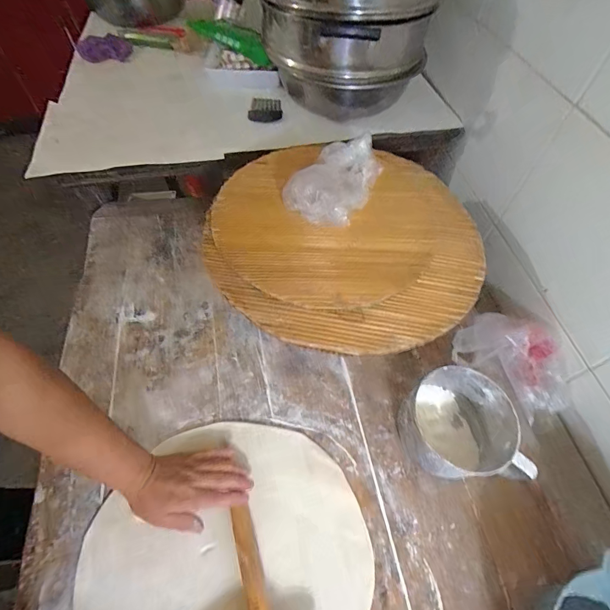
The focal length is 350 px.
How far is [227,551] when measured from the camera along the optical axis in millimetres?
448

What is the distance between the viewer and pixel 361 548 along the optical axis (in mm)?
463

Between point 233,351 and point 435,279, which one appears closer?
point 435,279

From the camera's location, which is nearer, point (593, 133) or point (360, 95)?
point (593, 133)

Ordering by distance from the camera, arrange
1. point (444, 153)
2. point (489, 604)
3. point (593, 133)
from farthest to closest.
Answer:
point (444, 153)
point (593, 133)
point (489, 604)

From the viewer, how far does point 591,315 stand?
0.562 m

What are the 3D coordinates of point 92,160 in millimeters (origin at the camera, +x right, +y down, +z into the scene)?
(-423, -288, 691)

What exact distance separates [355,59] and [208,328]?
1.913 ft

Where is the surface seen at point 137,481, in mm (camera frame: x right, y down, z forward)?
(-212, 222, 438)

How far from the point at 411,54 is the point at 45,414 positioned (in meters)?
0.838

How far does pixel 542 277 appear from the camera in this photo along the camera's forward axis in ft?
2.124

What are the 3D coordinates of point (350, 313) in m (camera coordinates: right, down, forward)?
(0.063, 0.012, 0.477)

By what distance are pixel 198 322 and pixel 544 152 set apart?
68.2 centimetres

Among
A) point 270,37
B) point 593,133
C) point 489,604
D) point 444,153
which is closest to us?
point 489,604

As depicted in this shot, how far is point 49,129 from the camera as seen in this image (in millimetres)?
679

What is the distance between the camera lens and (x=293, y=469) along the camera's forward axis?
0.514 meters

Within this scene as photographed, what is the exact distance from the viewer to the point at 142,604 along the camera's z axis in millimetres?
427

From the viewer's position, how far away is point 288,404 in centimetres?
56.1

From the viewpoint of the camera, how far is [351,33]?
0.595 m

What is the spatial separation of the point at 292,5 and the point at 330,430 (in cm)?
69.7

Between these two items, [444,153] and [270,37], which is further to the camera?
[444,153]

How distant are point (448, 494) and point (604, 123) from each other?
22.89 inches

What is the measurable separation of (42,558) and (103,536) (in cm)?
7.4
